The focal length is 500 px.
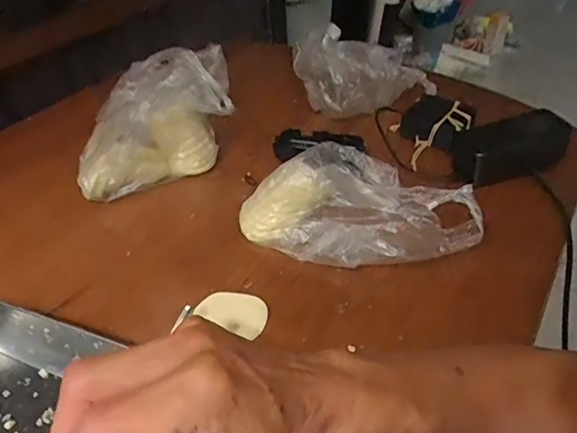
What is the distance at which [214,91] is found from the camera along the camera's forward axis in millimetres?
601

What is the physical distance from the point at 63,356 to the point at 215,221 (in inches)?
10.31

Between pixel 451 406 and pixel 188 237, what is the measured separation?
1.410ft

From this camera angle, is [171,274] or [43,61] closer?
[171,274]

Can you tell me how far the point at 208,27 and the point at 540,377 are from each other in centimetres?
106.5

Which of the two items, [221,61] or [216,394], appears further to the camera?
[221,61]

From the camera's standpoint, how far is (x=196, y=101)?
58.7cm

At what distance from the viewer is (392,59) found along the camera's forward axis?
2.377 feet

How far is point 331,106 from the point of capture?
0.705m

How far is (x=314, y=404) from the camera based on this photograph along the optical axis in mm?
247

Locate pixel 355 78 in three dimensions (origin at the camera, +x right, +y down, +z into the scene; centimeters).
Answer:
(8.9, -18.3, 67.1)

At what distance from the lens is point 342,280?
19.16 inches

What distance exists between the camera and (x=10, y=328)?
1.405ft

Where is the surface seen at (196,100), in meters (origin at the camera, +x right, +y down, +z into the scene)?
(-0.105, -0.133, 0.585)

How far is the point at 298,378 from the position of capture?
254mm

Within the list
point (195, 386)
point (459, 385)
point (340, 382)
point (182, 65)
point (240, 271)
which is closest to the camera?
point (195, 386)

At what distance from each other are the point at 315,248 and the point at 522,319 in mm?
382

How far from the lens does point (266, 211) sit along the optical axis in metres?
0.534

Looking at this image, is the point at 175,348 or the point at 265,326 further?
the point at 265,326

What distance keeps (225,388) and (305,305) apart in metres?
0.247

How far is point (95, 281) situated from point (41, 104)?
38.6cm

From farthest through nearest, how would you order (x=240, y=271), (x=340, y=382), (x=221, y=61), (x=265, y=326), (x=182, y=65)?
1. (x=221, y=61)
2. (x=182, y=65)
3. (x=240, y=271)
4. (x=265, y=326)
5. (x=340, y=382)

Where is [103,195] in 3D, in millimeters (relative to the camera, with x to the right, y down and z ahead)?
(-217, -24, 601)
